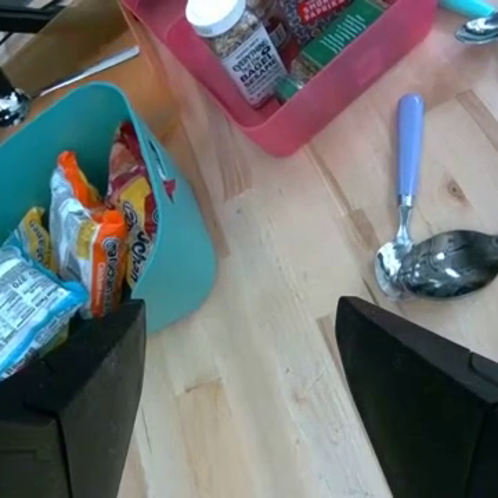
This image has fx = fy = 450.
To be level with the lilac-handled spoon at 404,180, the gripper must still advance 23 centimetres.
The gripper's remaining advance to be level with the large spoon at 459,259 is 17 centimetres.
The lateral shift required before the jaws line up with the lilac-handled spoon at 404,180 is 13 centimetres to the right.
The lateral move that lines the hand up with the large spoon at 459,259 is 15 centimetres to the right.
